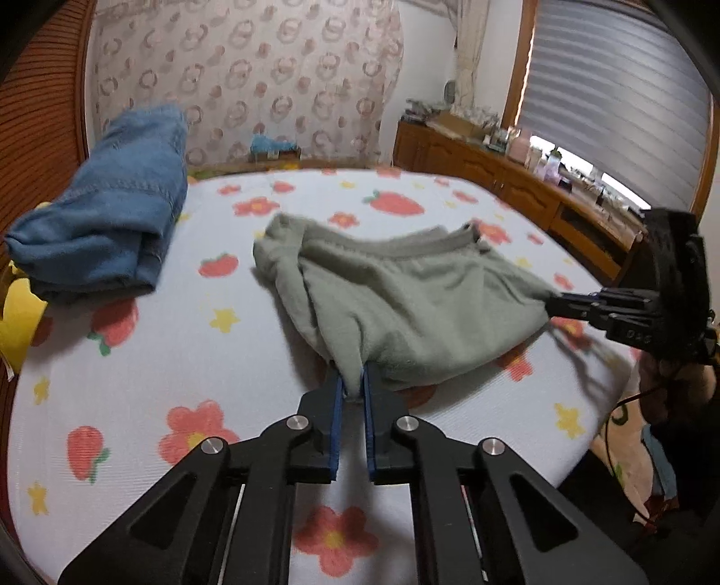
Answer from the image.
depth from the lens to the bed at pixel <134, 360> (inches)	5.0
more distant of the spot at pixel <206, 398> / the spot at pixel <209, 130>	spot at pixel <209, 130>
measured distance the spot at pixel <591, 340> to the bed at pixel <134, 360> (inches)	14.6
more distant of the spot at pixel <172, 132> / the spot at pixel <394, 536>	spot at pixel <172, 132>
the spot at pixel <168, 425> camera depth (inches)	4.2
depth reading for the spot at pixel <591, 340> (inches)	7.8
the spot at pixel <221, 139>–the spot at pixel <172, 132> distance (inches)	67.4
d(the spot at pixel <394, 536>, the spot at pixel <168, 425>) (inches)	4.6
